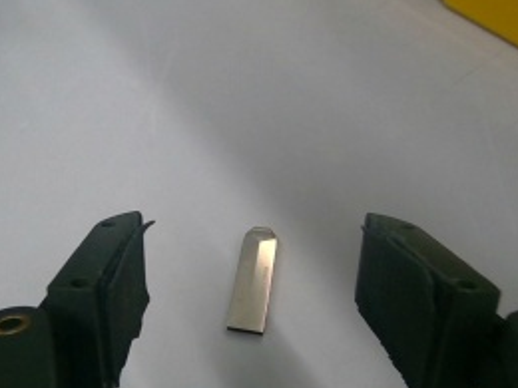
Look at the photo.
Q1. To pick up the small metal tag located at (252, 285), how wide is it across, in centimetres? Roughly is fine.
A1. Looks like 1 cm.

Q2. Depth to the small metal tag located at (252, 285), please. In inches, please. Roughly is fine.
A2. The small metal tag located at (252, 285) sits about 6 in away.

